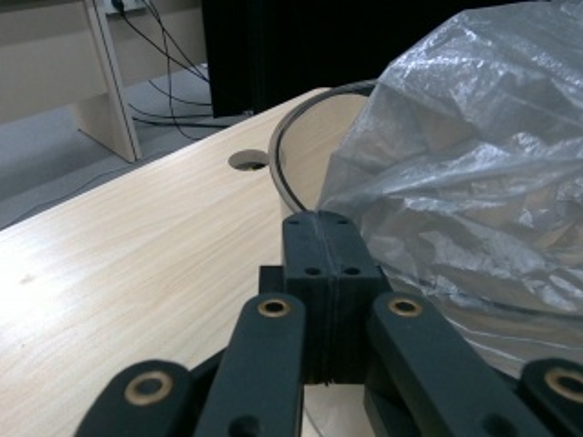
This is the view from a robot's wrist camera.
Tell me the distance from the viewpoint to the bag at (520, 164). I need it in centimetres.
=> It's 13.7 cm away.
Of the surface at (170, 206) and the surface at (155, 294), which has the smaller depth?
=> That would be the surface at (155, 294).
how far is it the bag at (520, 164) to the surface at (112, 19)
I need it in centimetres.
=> Close to 161.4 cm.
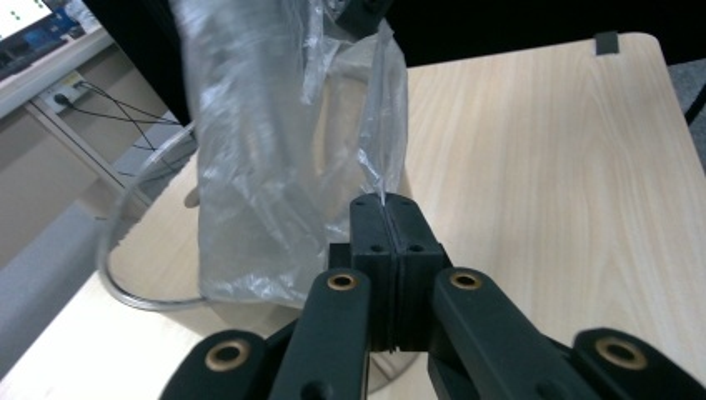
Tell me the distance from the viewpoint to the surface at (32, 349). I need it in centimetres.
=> It's 39.4 cm away.
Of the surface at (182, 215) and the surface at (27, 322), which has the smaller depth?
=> That would be the surface at (182, 215).
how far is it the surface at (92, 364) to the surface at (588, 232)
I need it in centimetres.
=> Close to 45.6 cm.
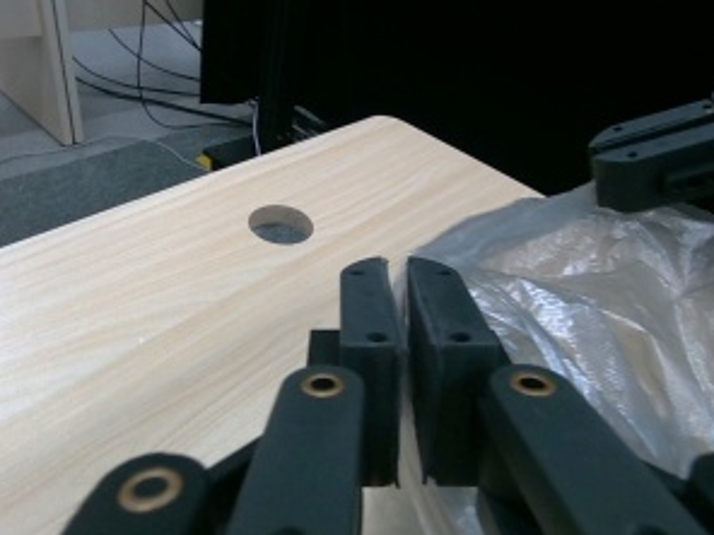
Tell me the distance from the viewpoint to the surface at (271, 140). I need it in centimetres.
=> It's 159.8 cm away.
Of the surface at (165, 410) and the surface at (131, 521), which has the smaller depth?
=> That would be the surface at (131, 521).
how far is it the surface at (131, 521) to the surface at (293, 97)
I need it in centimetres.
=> Close to 156.9 cm.
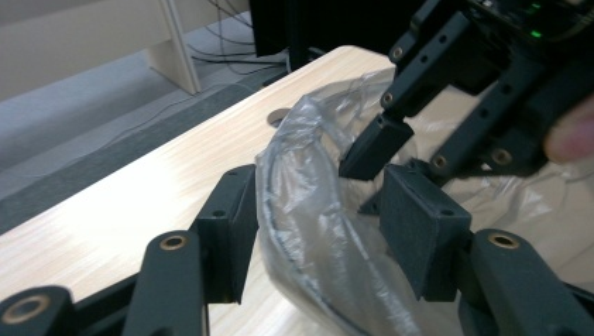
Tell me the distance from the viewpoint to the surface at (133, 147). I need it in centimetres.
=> It's 142.0 cm away.
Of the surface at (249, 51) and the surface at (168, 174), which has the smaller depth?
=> That would be the surface at (168, 174).
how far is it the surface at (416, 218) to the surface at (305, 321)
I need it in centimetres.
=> Close to 20.9 cm.
